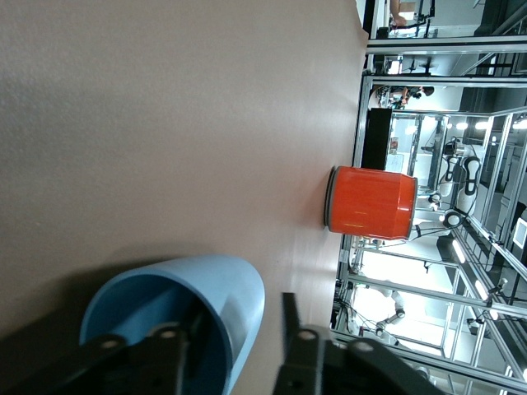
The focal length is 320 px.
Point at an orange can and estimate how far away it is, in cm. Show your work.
Location: (370, 203)
Edge pixels: (365, 236), (375, 170)
Size in pixels = sqrt((375 - 365)^2 + (236 - 170)^2) = 67 px
Real size ≈ 16.4 cm
Depth = focal length * real size / size in pixels = 320 * 16.4 / 67 = 78.3 cm
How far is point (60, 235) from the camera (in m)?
0.137
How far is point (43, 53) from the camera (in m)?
0.120
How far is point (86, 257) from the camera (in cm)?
15.1
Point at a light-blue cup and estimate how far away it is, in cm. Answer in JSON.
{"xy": [146, 296], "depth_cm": 18.9}
